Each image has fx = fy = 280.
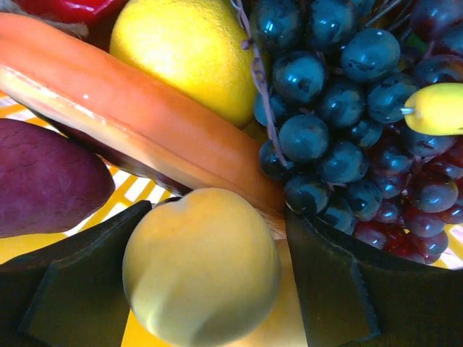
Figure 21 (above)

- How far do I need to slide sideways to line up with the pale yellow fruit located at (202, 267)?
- Left: 0.2 cm
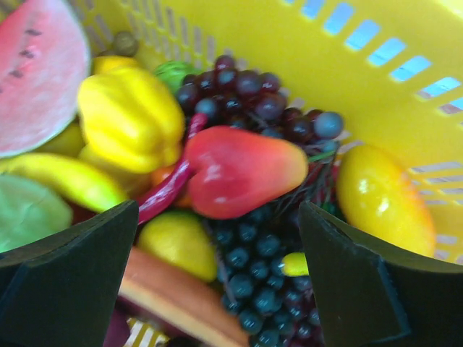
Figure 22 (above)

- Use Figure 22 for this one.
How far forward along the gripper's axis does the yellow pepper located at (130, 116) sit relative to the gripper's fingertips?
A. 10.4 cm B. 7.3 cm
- B
